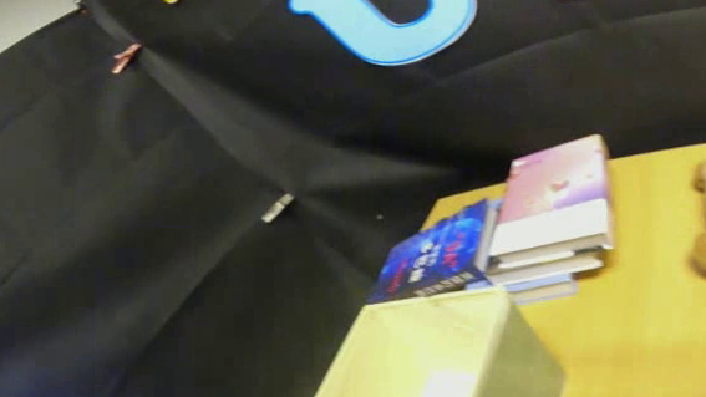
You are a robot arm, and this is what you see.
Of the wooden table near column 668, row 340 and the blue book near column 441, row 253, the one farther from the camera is the blue book.
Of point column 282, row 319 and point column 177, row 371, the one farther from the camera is point column 282, row 319.
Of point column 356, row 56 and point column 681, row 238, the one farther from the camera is point column 356, row 56.
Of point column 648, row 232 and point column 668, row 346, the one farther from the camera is point column 648, row 232.
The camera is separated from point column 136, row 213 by 100.9 cm.
